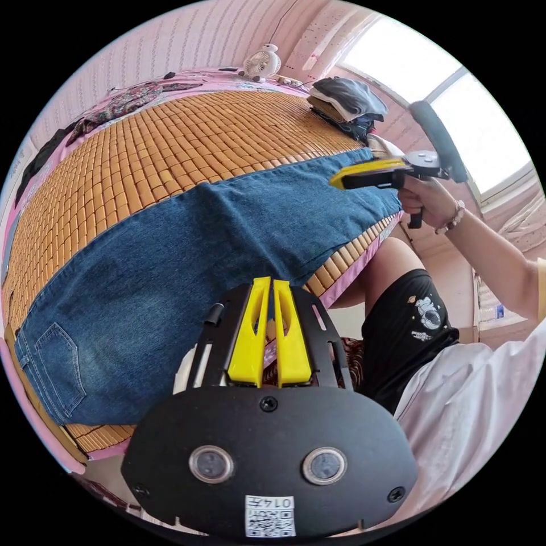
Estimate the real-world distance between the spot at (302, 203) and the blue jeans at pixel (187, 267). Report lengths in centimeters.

20.7

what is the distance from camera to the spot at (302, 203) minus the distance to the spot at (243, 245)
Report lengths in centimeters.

5.4

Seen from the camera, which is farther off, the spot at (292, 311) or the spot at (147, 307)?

spot at (147, 307)

